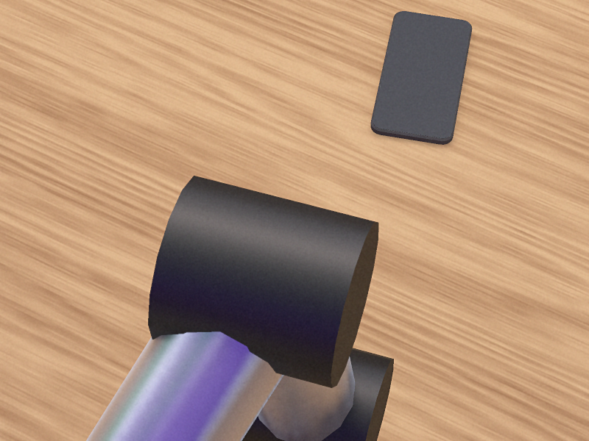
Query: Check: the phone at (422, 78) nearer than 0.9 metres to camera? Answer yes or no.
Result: No
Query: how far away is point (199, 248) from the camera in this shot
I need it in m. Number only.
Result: 0.92
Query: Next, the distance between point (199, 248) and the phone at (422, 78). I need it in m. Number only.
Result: 0.78
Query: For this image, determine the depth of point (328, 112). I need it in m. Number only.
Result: 1.64
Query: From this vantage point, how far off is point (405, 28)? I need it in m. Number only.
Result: 1.70
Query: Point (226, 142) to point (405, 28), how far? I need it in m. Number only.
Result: 0.22
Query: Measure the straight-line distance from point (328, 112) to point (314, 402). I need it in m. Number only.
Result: 0.58
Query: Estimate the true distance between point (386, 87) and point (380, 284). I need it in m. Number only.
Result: 0.23
